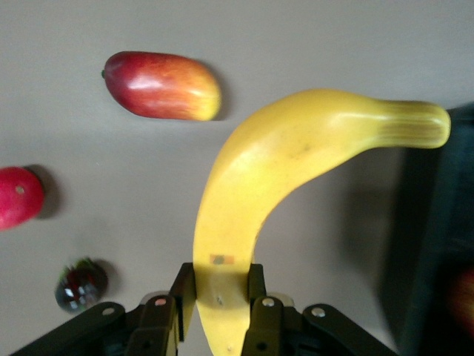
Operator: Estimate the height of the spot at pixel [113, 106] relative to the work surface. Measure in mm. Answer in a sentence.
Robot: Its height is 0 millimetres.
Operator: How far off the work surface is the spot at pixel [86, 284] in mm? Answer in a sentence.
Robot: Its height is 39 millimetres.
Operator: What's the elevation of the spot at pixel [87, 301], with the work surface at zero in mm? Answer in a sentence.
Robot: Its height is 44 millimetres.
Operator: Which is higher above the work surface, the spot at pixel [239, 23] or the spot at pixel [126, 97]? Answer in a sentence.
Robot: It's the spot at pixel [126, 97].
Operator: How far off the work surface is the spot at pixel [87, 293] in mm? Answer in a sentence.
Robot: It's 42 millimetres up.
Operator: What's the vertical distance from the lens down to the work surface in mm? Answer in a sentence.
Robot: It's 320 millimetres up.
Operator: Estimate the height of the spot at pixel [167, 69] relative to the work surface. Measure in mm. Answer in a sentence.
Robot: It's 51 millimetres up.
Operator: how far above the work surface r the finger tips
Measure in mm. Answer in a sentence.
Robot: The drop is 179 millimetres.
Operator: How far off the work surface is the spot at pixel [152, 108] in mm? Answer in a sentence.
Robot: Its height is 49 millimetres.
